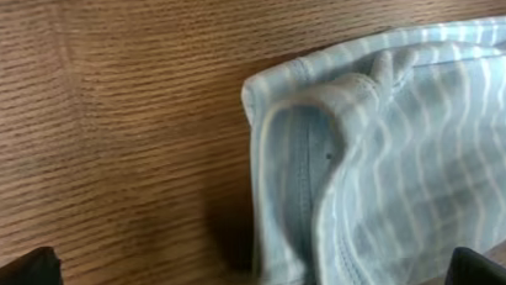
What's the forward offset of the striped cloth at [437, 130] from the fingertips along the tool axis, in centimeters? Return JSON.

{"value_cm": 8.4}

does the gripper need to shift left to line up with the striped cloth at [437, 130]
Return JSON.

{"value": false}

